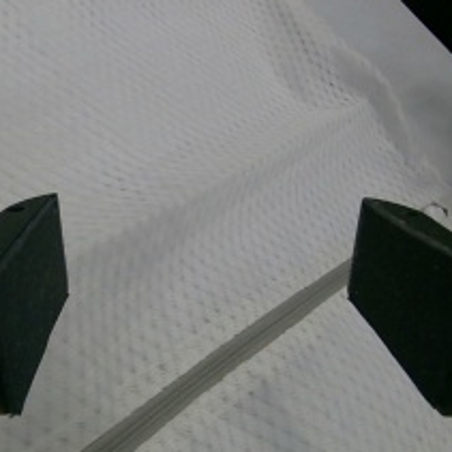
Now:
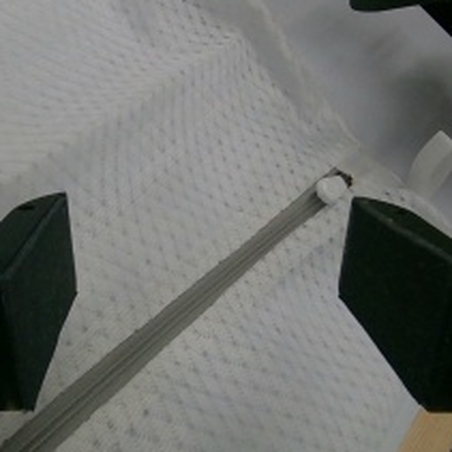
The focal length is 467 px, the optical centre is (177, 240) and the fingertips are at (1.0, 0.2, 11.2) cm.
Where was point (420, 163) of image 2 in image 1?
out of view
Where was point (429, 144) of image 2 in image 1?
out of view
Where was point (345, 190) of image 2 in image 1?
[444, 218]
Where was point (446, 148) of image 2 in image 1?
out of view
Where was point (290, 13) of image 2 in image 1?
[398, 89]
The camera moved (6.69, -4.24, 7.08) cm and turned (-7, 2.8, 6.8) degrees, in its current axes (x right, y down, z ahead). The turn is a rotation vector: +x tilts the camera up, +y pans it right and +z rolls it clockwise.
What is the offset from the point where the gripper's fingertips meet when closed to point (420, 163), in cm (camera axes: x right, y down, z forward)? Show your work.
In image 1: out of view, so can't triangulate
Depth by eye ~ 21.3 cm
Right of the camera = (x - centre x) * depth / focal length = (420 - 177) * 21.3 / 467 = 11.1 cm
Down from the camera = (y - centre y) * depth / focal length = (163 - 240) * 21.3 / 467 = -3.5 cm
From the fingertips = (right, down, depth) - fingertips = (11.1, -3.5, 21.3) - (1.0, 0.2, 11.2) = (10.1, -3.7, 10.1) cm
Would closing now pinch that exact spot? no
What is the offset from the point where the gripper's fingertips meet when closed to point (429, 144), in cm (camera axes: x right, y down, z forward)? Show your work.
In image 1: out of view, so can't triangulate
Depth by eye ~ 20.6 cm
Right of the camera = (x - centre x) * depth / focal length = (429 - 177) * 20.6 / 467 = 11.1 cm
Down from the camera = (y - centre y) * depth / focal length = (144 - 240) * 20.6 / 467 = -4.2 cm
From the fingertips = (right, down, depth) - fingertips = (11.1, -4.2, 20.6) - (1.0, 0.2, 11.2) = (10.1, -4.4, 9.4) cm
Would closing now pinch that exact spot? no
